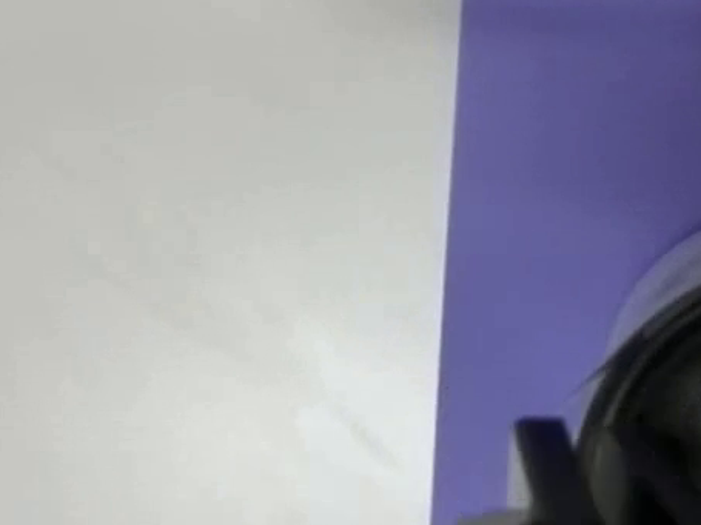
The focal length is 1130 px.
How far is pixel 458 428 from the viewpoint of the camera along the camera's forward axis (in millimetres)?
304

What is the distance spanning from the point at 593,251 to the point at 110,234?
135 millimetres

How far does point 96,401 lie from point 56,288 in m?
0.04

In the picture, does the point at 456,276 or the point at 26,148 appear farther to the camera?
the point at 26,148

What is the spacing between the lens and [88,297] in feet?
1.08

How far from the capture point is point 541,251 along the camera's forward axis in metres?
0.29

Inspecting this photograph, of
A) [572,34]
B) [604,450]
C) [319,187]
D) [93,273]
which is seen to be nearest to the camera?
[604,450]

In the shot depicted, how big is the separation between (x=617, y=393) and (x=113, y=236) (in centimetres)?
17.5

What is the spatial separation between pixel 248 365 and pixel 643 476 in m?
0.19

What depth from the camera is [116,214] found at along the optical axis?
0.32 metres

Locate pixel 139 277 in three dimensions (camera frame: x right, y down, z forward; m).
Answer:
(-0.060, 0.005, 0.324)

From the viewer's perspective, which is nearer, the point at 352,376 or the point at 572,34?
the point at 572,34

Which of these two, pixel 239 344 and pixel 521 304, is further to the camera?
pixel 239 344

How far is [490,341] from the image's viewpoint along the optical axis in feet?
0.98

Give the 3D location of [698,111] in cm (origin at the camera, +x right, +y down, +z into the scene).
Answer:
(8.5, -3.7, 27.8)

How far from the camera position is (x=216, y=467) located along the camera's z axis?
0.33 meters

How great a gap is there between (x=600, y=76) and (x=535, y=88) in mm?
16

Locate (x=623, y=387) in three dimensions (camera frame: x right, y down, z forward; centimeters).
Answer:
(4.8, 2.2, 19.5)

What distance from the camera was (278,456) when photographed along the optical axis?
1.051 feet

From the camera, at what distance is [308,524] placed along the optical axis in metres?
0.32

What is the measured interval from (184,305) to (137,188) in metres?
0.04

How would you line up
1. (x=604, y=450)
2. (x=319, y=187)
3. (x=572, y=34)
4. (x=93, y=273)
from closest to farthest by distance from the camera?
(x=604, y=450) → (x=572, y=34) → (x=319, y=187) → (x=93, y=273)

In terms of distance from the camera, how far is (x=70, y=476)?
1.114ft
